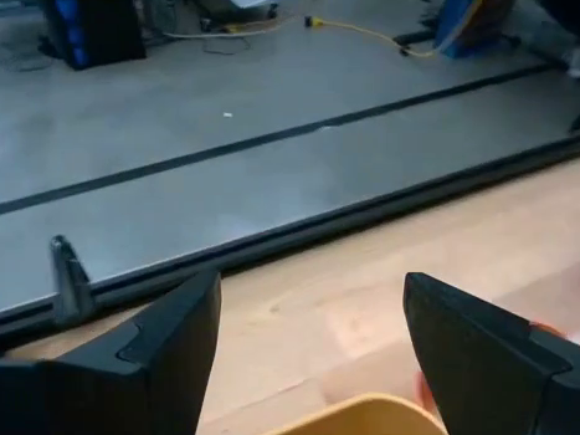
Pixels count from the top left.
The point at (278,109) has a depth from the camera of 7.0 feet.
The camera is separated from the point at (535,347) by 0.2 feet.
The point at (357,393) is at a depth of 0.9 feet.
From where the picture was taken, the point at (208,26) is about 9.4 feet away.
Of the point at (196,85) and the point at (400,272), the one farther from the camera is the point at (196,85).
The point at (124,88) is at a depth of 7.5 feet.
